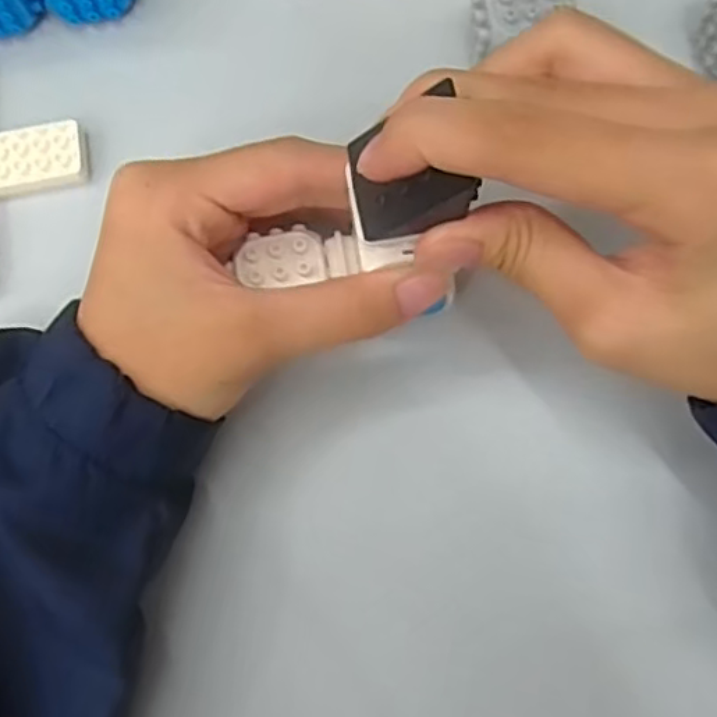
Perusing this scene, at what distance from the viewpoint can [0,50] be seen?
12.65 inches

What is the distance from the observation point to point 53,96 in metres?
0.32

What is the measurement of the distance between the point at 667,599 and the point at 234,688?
14.4 cm

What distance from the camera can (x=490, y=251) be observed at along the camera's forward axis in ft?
0.68

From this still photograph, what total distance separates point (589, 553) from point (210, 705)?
133 millimetres

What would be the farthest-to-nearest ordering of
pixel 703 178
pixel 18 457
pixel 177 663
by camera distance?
1. pixel 177 663
2. pixel 18 457
3. pixel 703 178

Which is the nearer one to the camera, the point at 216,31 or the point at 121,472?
the point at 121,472

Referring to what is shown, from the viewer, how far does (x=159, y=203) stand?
8.66 inches

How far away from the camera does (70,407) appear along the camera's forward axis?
0.23m

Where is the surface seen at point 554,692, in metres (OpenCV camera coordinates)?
(0.063, 0.106, 0.258)

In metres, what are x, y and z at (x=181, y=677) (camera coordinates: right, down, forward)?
(-0.058, 0.104, 0.266)

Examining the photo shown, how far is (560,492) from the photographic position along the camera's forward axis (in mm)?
272

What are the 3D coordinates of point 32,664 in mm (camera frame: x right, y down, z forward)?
(-89, 83, 222)

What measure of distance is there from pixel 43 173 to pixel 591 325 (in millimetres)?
218

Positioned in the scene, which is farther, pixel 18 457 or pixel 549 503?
pixel 549 503

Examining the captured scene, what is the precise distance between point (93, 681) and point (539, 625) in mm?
138

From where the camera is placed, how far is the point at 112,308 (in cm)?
22.8

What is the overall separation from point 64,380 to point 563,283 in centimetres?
13.9

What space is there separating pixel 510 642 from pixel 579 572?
1.27 inches

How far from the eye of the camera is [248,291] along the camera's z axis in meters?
0.23

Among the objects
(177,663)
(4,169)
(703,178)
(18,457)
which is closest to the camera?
(703,178)

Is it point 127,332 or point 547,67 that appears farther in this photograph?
point 127,332

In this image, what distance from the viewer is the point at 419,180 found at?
0.630ft
